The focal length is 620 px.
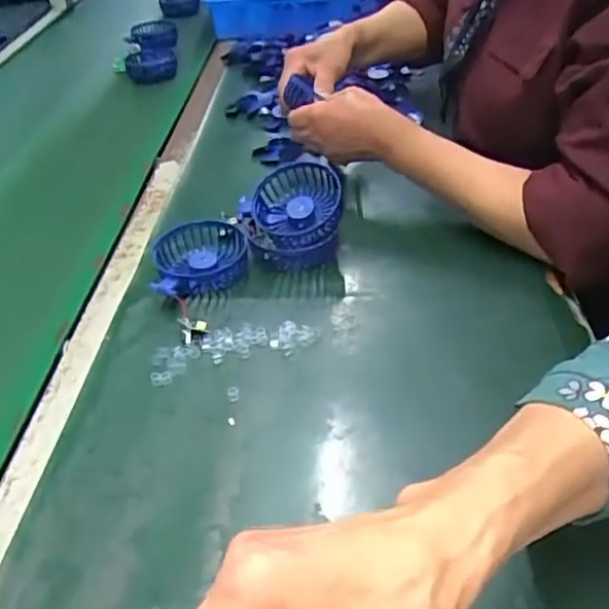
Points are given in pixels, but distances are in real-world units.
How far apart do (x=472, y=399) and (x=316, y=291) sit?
0.173 metres

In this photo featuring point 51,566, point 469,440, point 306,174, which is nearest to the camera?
point 51,566

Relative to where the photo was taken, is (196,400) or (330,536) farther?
(196,400)

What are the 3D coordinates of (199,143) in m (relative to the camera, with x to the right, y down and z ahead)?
(-0.137, -0.209, 0.804)

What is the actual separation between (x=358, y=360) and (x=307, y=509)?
5.65 inches

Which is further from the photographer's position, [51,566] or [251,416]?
[251,416]

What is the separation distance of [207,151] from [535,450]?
2.045 ft

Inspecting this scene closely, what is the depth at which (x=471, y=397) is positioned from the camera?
0.488m

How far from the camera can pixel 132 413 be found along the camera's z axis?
0.473m

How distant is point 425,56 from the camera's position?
897mm

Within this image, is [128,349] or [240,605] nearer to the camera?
[240,605]

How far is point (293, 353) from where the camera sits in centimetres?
51.5

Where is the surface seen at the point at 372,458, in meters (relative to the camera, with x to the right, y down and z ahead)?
(0.047, 0.106, 0.433)

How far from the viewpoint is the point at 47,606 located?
366 mm

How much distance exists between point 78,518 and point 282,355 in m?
0.195

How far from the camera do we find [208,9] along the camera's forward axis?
1092 millimetres

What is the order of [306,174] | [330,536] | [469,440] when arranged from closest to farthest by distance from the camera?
[330,536]
[469,440]
[306,174]

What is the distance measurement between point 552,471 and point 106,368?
0.368 metres

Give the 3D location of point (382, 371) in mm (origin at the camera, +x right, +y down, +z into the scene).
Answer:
(63, 55, 506)

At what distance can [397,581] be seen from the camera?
212mm

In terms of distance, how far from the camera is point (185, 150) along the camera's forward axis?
814 mm

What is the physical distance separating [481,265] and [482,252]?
0.80 inches

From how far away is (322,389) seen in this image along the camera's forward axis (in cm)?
48.3
